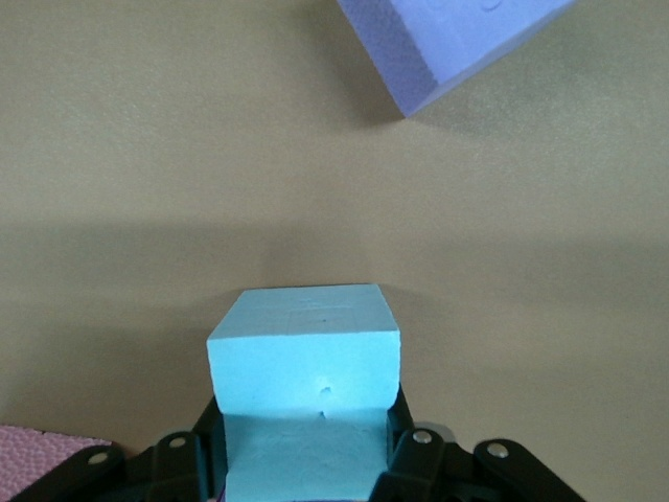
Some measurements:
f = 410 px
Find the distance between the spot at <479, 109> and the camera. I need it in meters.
0.176 meters.
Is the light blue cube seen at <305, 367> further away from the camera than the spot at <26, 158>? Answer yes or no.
No.
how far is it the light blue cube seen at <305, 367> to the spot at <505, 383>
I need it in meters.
0.124 meters.
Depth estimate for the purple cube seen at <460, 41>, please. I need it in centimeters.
11.8 centimeters.
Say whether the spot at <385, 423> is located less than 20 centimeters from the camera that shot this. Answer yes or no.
Yes.
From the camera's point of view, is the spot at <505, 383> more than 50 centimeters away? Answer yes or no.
No.
